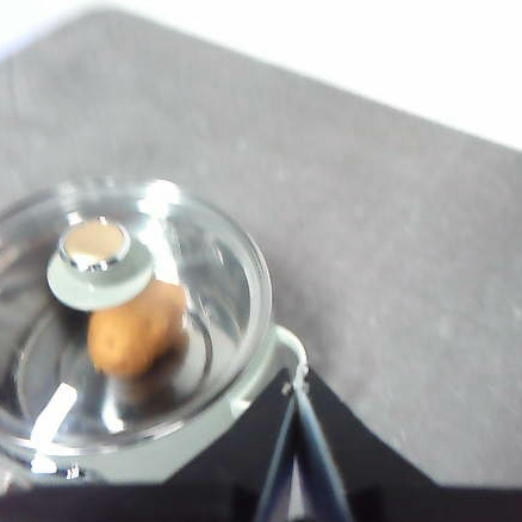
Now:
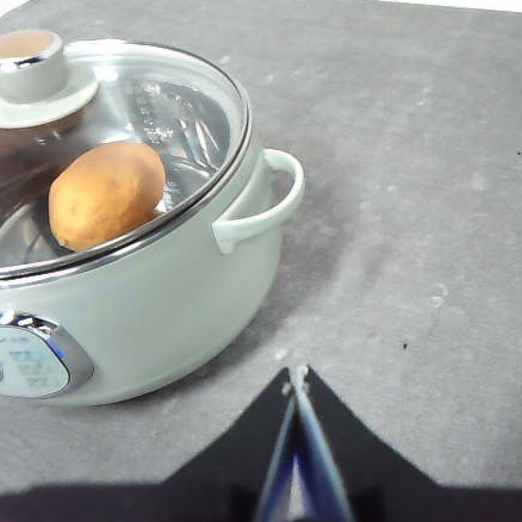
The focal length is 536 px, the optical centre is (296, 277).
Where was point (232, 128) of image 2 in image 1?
[255, 306]
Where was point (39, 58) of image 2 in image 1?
[114, 260]
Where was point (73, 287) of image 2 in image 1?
[120, 459]
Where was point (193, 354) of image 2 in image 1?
hidden
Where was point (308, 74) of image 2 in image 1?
[313, 178]
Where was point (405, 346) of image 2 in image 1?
hidden
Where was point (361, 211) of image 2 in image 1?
[345, 342]
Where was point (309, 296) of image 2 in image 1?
hidden
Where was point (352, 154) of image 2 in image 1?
[343, 277]
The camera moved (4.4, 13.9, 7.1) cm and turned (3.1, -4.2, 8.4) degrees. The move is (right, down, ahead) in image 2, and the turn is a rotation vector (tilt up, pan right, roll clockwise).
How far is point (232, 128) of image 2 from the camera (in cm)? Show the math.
Match in image 1: (255, 306)
Lens distortion: small
Corrected for the turn = (255, 306) rotated by (-3.1, 4.2, -8.4) degrees = (301, 338)
Disparity in y = 338 - 128 = 210 px
Pixels from centre = 338 - 277 = 61 px
Depth = (focal length * move down - pixels from centre * move ahead) / disparity = (536 * 13.9 - 61 * 7.1) / 210 = (7450.4 - 433.1) / 210 = 7017.3 / 210 = 33.4 cm
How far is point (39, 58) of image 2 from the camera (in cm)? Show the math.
Match in image 1: (114, 260)
Lens distortion: small
Corrected for the turn = (114, 260) rotated by (-3.1, 4.2, -8.4) degrees = (158, 312)
Disparity in y = 312 - 58 = 254 px
Pixels from centre = 312 - 277 = 35 px
Depth = (focal length * move down - pixels from centre * move ahead) / disparity = (536 * 13.9 - 35 * 7.1) / 254 = (7450.4 - 248.5) / 254 = 7201.9 / 254 = 28.4 cm
